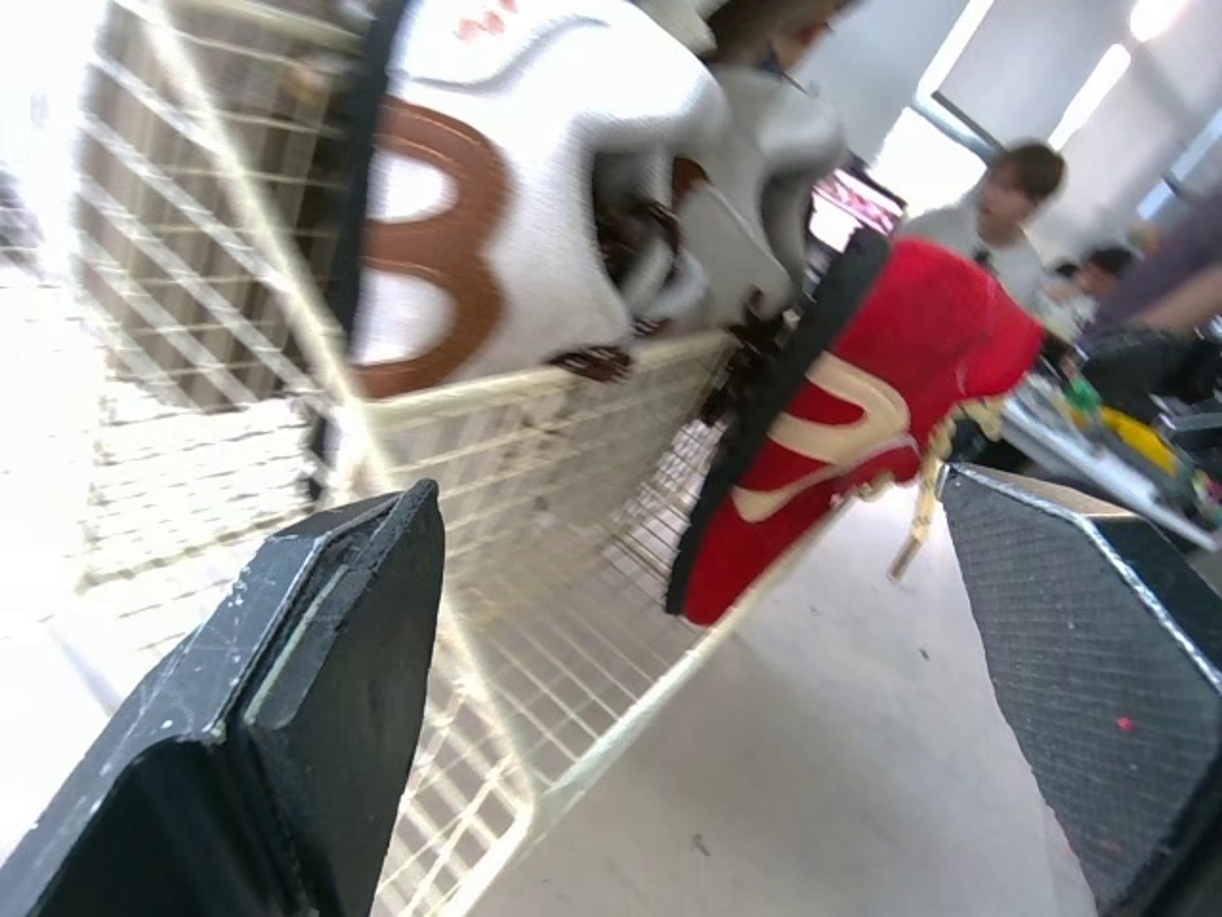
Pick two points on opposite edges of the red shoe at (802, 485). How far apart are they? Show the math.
Physical span ≈ 16.5 cm
Edges: (698, 623), (970, 266)
Span in the image = √((970 − 698)² + (623 − 266)²) = 449 px
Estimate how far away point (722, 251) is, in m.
0.25
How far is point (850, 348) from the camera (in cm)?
23.2
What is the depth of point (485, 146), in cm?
15.3
